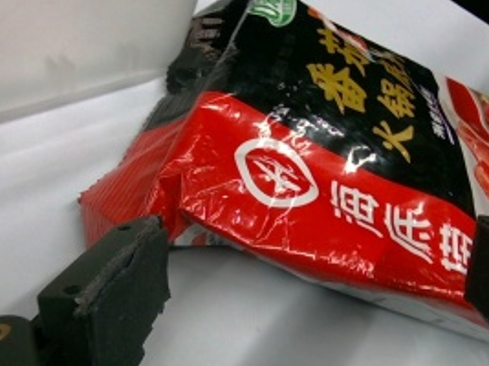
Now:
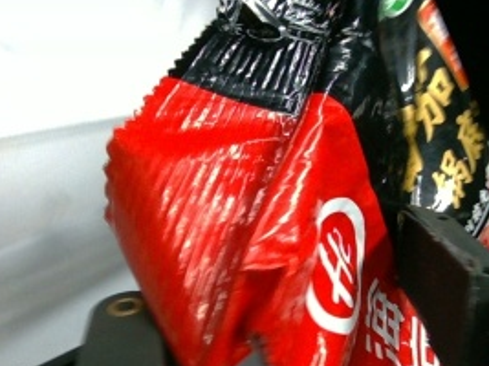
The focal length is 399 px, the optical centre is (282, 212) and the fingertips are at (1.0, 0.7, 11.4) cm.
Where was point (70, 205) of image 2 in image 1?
[74, 70]
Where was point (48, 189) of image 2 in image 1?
[46, 52]
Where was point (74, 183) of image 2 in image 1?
[76, 49]
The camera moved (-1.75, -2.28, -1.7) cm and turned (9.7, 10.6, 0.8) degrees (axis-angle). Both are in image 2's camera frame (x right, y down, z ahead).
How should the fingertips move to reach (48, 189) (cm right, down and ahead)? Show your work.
Same point in image 1: (46, 52)
Lens distortion: small
Corrected for the turn = (46, 52) rotated by (-9.7, -10.6, -0.8) degrees = (-52, 114)
Shift in x = -52 − 48 = -100 px
Pixels from centre = -52 − 282 = -334 px
Depth = (focal length × move right − pixels from centre × move ahead) ÷ shift = (399 × (-1.75) − (-334) × (-1.7)) ÷ (-100) = (-698.25 − 567.8) ÷ (-100) = -1266.05 ÷ (-100) = 12.7 cm
Right of the camera = (x − centre x) × depth ÷ focal length = (48 − 282) × 12.7 ÷ 399 = -7.4 cm
Down from the camera = (y − centre y) × depth ÷ focal length = (189 − 212) × 12.7 ÷ 399 = -0.7 cm
Offset = (right, down, depth) − fingertips = (-7.4, -0.7, 12.7) − (1.0, 0.7, 11.4) = (-8.4, -1.4, 1.3) cm
Between the fingers? no
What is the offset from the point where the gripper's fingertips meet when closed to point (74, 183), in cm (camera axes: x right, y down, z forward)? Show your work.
Same point in image 1: (76, 49)
Lens distortion: small
Corrected for the turn = (76, 49) rotated by (-9.7, -10.6, -0.8) degrees = (-15, 113)
Shift in x = -15 − 74 = -89 px
Pixels from centre = -15 − 282 = -297 px
Depth = (focal length × move right − pixels from centre × move ahead) ÷ shift = (399 × (-1.75) − (-297) × (-1.7)) ÷ (-89) = (-698.25 − 504.9) ÷ (-89) = -1203.15 ÷ (-89) = 13.5 cm
Right of the camera = (x − centre x) × depth ÷ focal length = (74 − 282) × 13.5 ÷ 399 = -7.0 cm
Down from the camera = (y − centre y) × depth ÷ focal length = (183 − 212) × 13.5 ÷ 399 = -1.0 cm
Offset = (right, down, depth) − fingertips = (-7.0, -1.0, 13.5) − (1.0, 0.7, 11.4) = (-8.0, -1.7, 2.1) cm
Between the fingers? no
